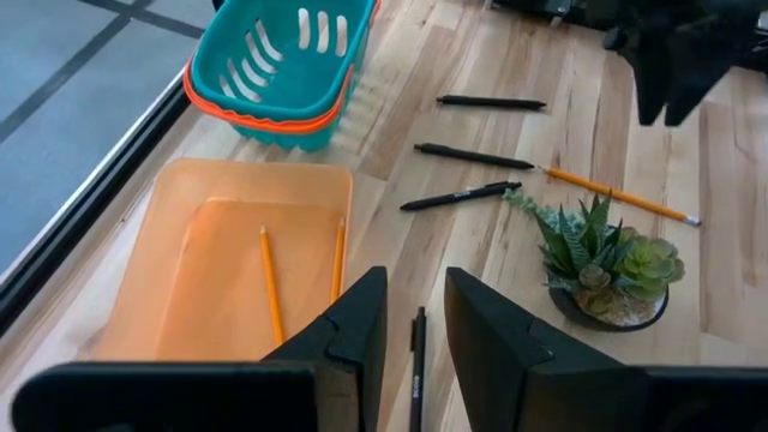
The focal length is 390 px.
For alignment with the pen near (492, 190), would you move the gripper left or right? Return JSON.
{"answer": "right"}
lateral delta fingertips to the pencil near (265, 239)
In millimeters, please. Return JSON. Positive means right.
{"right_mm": -138}
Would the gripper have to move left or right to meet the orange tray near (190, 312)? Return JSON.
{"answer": "left"}
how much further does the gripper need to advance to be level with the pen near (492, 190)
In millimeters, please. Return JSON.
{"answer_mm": 335}
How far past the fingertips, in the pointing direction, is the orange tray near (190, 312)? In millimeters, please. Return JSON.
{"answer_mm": 224}
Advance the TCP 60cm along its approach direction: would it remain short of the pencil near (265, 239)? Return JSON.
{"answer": false}
